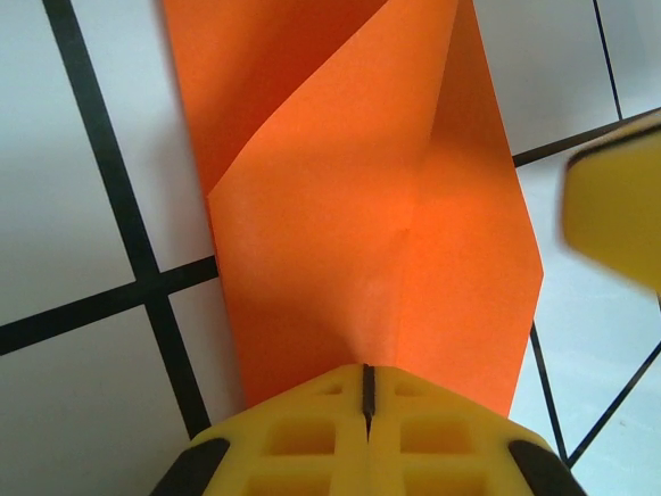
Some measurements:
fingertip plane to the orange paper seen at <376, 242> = 12 mm.
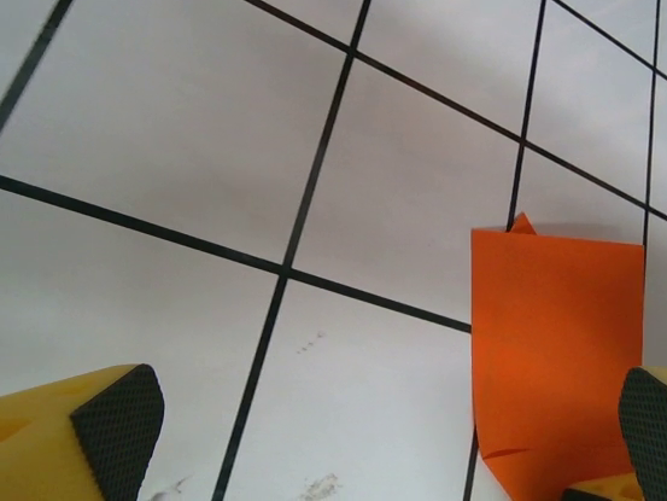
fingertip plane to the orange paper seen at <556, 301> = 123 mm.
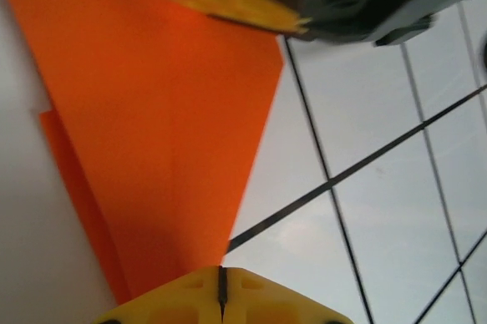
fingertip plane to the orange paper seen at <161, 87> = 42 mm.
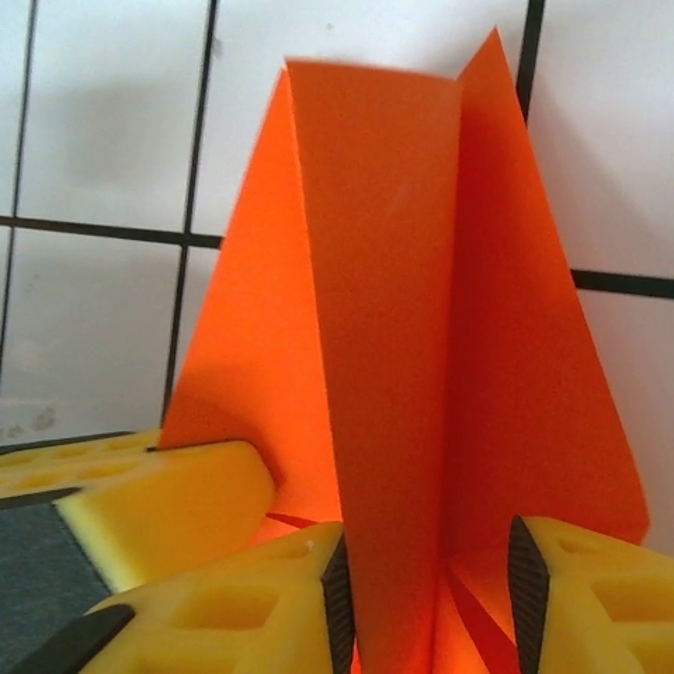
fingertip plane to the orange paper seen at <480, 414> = 26 mm.
